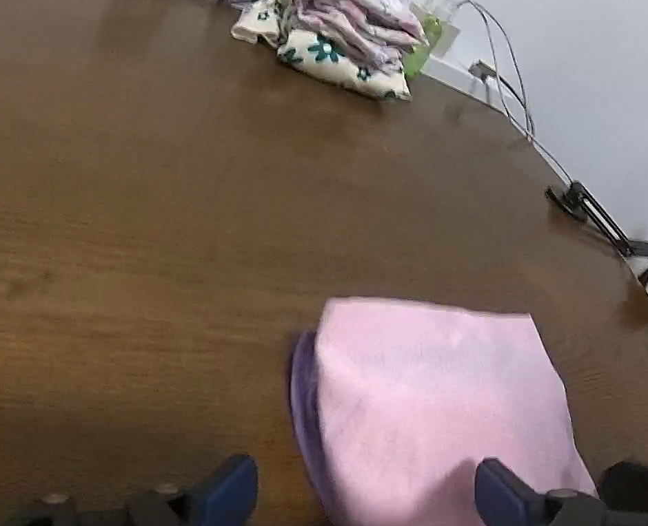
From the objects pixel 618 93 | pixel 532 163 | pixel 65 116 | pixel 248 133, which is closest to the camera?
pixel 65 116

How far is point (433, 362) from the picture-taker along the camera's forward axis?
18.2 cm

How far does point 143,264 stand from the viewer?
215mm

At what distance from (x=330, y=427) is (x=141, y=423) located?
0.064 meters

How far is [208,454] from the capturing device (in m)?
0.159

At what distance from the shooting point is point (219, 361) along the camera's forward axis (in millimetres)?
191

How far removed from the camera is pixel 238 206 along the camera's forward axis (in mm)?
272

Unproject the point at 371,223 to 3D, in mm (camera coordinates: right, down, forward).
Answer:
(28, -24, 308)

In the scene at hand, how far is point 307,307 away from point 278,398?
0.180 feet

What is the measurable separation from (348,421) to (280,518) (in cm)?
4.0

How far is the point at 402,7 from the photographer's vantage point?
481 mm

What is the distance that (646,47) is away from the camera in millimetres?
766

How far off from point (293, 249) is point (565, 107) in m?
0.790

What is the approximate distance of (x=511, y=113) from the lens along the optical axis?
0.753 m

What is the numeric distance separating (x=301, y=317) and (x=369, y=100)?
12.84 inches

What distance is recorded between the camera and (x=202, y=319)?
0.666 ft

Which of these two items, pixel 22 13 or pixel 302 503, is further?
pixel 22 13

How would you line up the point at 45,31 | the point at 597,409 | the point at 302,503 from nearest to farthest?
the point at 302,503, the point at 597,409, the point at 45,31

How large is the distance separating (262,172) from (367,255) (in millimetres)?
84

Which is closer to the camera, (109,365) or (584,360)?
(109,365)

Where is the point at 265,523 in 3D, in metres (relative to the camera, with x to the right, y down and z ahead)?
(-0.020, 0.081, 0.147)

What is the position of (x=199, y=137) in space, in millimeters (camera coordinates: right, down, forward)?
(-79, -81, 315)

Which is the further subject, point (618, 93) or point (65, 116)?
point (618, 93)
